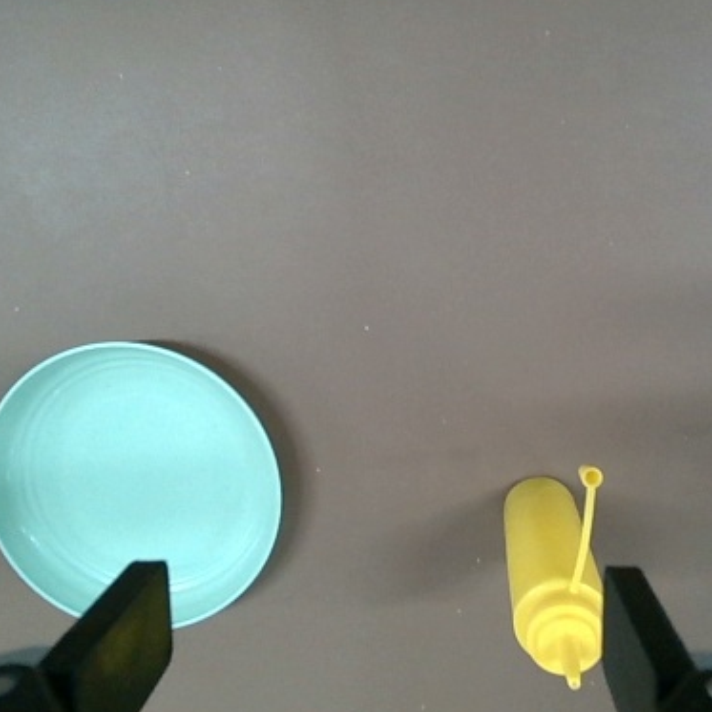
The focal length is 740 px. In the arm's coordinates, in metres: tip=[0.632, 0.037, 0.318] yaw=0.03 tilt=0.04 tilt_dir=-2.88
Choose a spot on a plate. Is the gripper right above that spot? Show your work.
Plate: pixel (125, 455)
Where the gripper would land: (441, 345)
Error right in the picture ≈ -0.212 m
Error up in the picture ≈ -0.073 m
Picture right, in the arm's axes = (cos(yaw), sin(yaw)) = (cos(0.03), sin(0.03)) = (1.000, 0.030)
Picture up, in the arm's axes = (-sin(yaw), cos(yaw)) = (-0.030, 1.000)
Move = error right * picture right + error up * picture up = -0.212 * (1.000, 0.030) + (-0.073) * (-0.030, 1.000) = (-0.210, -0.079) m
Goal = tip + move = (0.632, 0.037) + (-0.210, -0.079) = (0.422, -0.042) m
Length of the move = sqrt((-0.210)^2 + (-0.079)^2) = 0.224 m
Lined up (within 0.02 m)? 0.224 >= 0.02, so no
